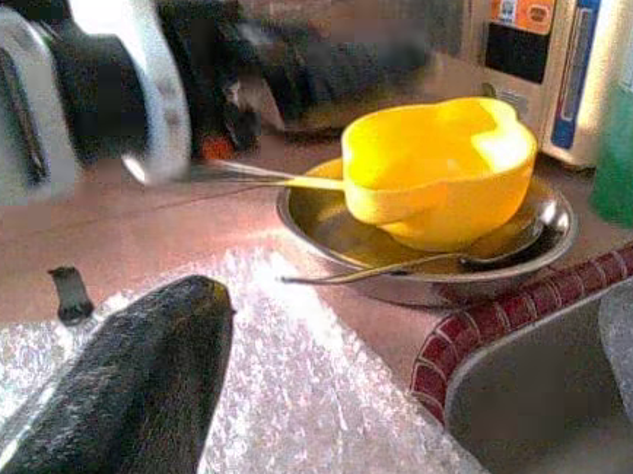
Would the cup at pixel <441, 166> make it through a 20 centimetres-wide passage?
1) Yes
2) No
1)
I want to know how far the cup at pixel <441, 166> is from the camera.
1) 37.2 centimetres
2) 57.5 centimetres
1)
